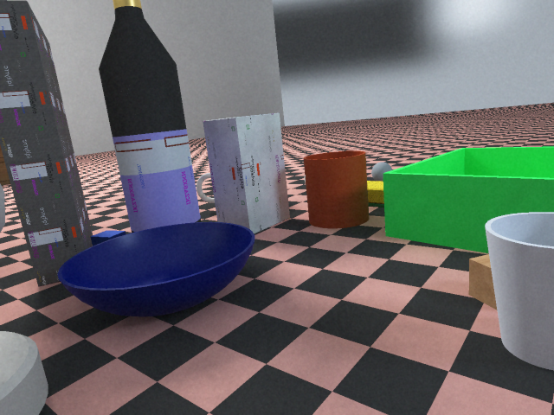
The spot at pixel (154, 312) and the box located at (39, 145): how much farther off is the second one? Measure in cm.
By about 10.5 cm.
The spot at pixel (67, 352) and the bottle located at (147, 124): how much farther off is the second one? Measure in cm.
By about 13.6 cm.
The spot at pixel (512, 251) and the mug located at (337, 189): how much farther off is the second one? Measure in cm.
By about 30.3 cm.
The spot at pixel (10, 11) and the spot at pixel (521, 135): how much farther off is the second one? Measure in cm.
By about 100.2 cm.
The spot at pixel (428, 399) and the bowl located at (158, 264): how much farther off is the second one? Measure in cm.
By about 21.7 cm.
